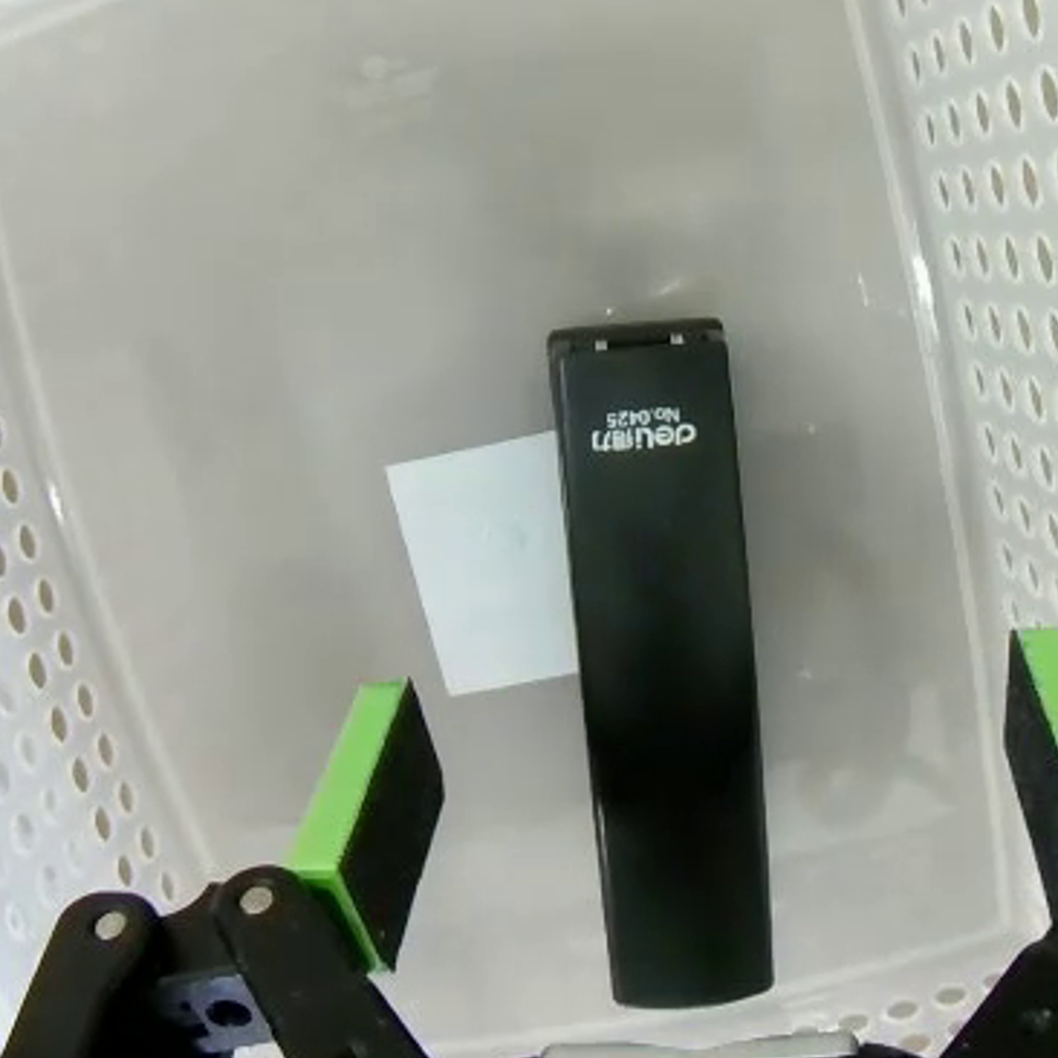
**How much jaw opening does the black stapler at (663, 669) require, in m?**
0.028 metres

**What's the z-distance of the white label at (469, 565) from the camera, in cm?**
20.5 centimetres

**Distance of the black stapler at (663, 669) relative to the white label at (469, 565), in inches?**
2.3 inches

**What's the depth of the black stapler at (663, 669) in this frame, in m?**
0.161 metres

